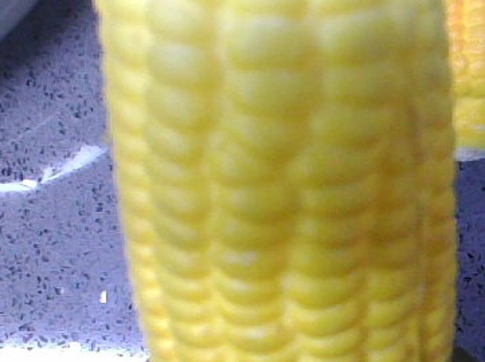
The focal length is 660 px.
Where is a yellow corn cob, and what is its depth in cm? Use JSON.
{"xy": [277, 56], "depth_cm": 6.5}
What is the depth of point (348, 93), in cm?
6.8
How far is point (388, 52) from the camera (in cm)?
6.8
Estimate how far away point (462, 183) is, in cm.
24.6
